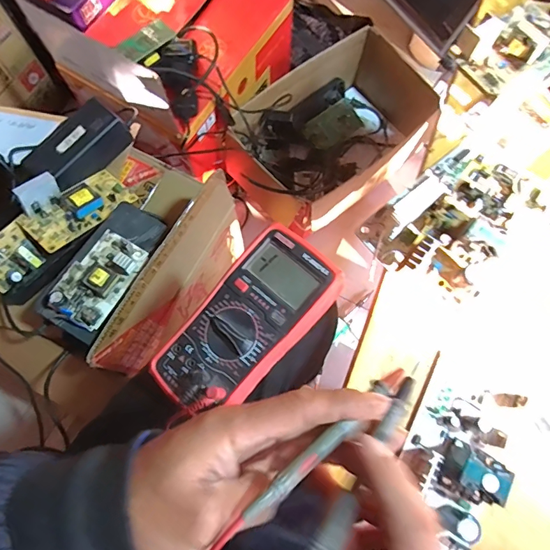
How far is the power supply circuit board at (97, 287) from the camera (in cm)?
55.1
